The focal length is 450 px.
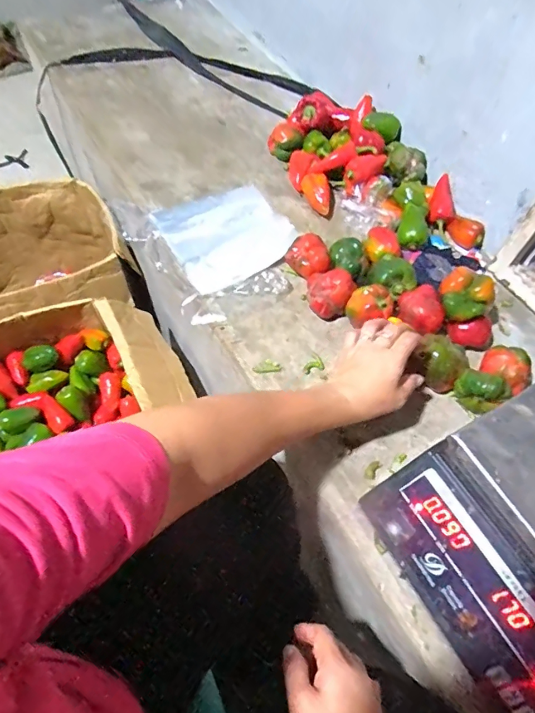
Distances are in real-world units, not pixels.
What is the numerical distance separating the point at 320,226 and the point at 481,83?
0.960 ft

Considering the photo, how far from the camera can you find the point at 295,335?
1.963 ft

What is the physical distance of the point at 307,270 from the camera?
0.627m

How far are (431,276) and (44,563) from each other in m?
0.619

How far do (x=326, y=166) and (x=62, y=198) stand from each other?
22.30 inches

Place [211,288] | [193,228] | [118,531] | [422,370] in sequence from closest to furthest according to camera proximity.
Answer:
1. [118,531]
2. [422,370]
3. [211,288]
4. [193,228]

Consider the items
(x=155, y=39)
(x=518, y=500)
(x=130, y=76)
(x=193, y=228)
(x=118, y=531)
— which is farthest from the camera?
(x=155, y=39)

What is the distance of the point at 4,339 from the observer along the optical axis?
2.459 ft

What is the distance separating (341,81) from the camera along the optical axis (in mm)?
1051

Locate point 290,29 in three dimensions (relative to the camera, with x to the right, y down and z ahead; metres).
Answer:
(0.053, -0.762, 1.041)

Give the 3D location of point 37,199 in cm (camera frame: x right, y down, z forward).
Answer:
(-48.5, -33.0, 93.9)

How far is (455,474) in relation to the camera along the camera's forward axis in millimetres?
420

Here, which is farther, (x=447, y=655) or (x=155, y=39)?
(x=155, y=39)

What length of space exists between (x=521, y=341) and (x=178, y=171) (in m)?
0.628

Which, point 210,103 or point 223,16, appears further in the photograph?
point 223,16

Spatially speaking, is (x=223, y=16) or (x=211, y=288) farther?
(x=223, y=16)

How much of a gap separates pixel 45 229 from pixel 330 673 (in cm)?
100.1

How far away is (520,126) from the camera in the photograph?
594 millimetres

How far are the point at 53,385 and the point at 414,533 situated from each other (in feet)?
2.125

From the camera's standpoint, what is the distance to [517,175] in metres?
0.617

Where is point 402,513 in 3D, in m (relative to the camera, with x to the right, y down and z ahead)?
(0.133, 0.155, 0.441)

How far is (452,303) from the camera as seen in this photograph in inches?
22.18

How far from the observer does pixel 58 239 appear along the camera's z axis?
102.5 centimetres
